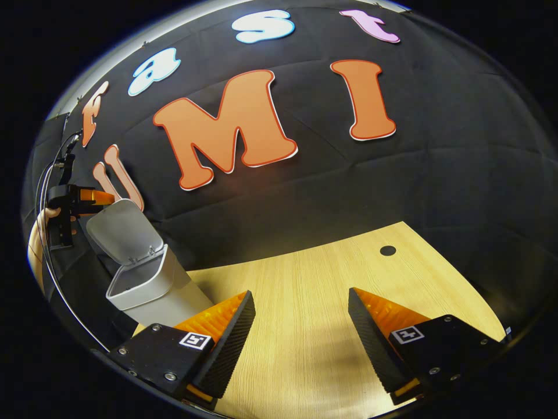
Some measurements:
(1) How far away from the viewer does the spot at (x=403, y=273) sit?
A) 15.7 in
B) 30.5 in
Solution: A)
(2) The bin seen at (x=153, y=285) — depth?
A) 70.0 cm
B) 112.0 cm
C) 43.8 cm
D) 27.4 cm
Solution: D)
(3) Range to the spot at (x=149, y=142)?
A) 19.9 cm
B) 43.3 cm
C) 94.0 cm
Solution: B)
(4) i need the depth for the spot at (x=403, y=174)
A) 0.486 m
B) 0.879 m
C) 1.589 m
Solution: A)
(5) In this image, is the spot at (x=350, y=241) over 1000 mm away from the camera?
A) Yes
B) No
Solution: B)
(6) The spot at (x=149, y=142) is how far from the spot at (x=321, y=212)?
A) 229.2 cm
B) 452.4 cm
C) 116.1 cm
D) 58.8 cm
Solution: D)
